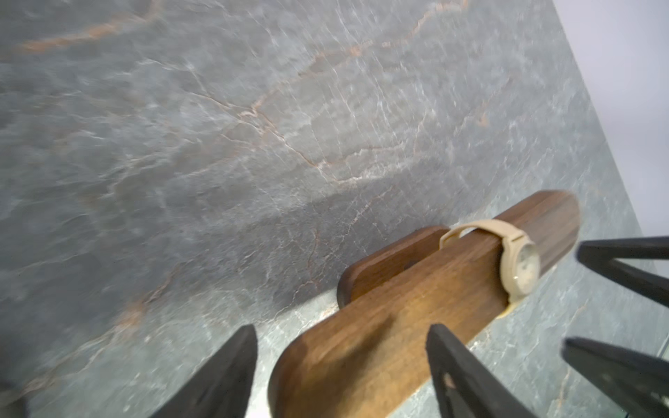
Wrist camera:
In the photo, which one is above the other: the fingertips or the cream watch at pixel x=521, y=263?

The cream watch at pixel x=521, y=263

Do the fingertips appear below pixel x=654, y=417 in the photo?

No

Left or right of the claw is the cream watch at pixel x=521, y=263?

Right

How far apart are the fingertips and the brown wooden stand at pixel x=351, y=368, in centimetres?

1.6 cm

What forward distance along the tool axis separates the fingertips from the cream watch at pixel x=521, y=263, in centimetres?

4.8 cm

